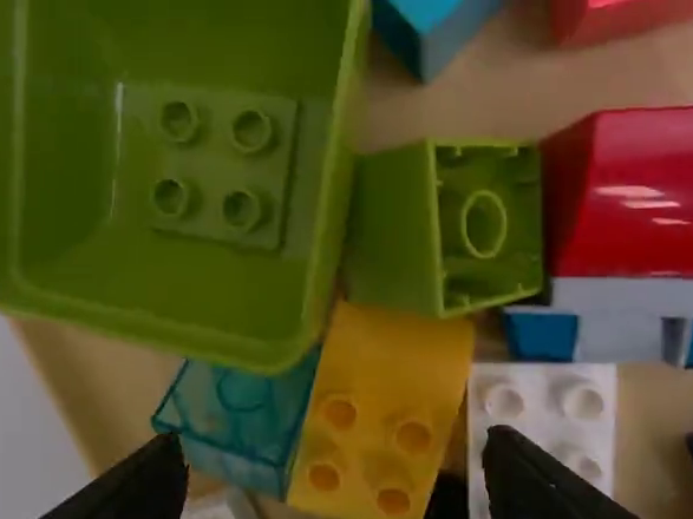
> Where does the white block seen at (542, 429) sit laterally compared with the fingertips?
Right 49 mm
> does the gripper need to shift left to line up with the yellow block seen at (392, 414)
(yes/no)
No
